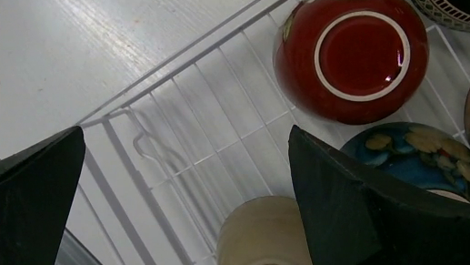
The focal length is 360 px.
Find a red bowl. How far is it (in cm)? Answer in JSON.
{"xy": [352, 48], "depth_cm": 23.3}
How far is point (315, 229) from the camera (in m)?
0.12
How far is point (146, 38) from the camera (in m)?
0.38
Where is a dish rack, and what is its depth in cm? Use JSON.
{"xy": [188, 144], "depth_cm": 38.3}
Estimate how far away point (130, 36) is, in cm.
38.6
